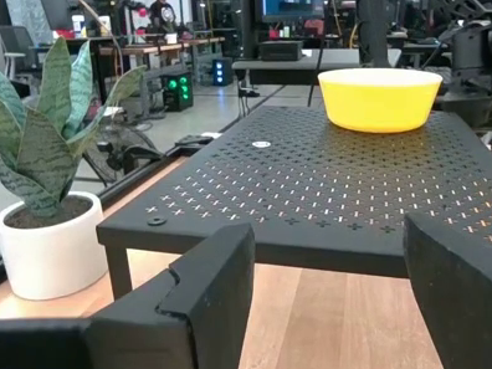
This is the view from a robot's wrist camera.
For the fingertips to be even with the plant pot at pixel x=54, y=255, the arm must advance 8.7 in.
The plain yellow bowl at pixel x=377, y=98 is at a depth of 14.7 in.
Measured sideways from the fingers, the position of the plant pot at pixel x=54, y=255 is 9.0 in left.
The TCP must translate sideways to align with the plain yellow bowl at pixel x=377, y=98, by 2.8 in right.
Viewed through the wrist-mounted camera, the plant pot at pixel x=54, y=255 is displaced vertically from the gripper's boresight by 6.2 in down.
